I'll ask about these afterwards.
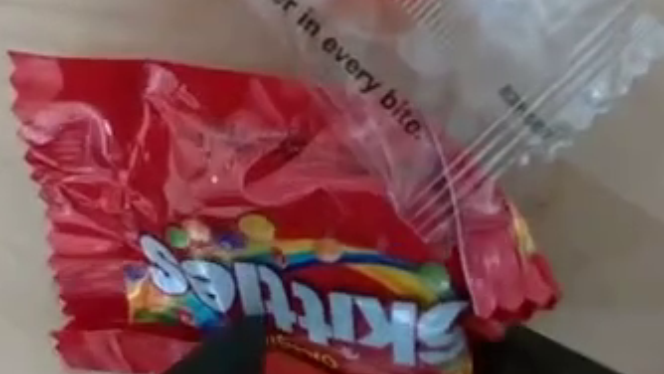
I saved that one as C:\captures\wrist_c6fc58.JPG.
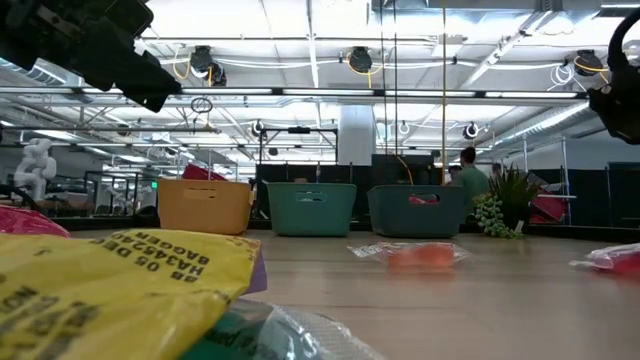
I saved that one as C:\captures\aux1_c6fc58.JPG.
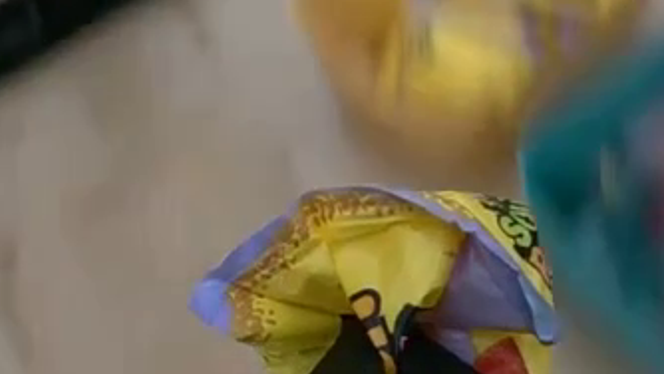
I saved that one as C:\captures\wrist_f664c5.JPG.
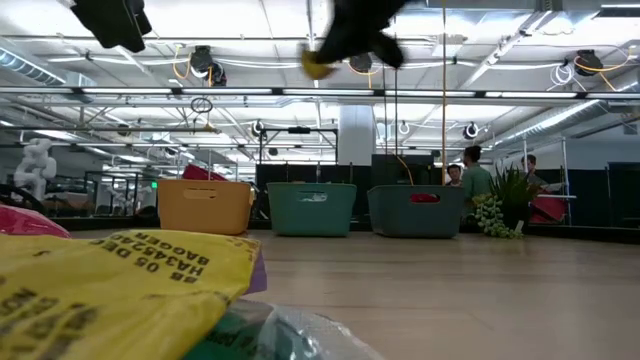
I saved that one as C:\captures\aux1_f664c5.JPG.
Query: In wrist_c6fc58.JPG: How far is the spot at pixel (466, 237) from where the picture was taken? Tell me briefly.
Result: Roughly 8.8 centimeters.
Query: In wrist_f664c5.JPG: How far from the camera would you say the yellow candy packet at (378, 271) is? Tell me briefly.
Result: I'd estimate 9.4 centimeters.
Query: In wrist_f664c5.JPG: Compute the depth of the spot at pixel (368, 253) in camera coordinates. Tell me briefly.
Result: Its depth is about 9.5 centimeters.
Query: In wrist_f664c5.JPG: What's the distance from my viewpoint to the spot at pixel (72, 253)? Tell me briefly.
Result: Looks like 39.6 centimeters.
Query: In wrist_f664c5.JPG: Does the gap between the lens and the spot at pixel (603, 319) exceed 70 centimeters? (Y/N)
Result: N
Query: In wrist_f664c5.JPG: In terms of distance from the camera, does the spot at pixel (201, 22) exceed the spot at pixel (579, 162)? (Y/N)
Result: Y
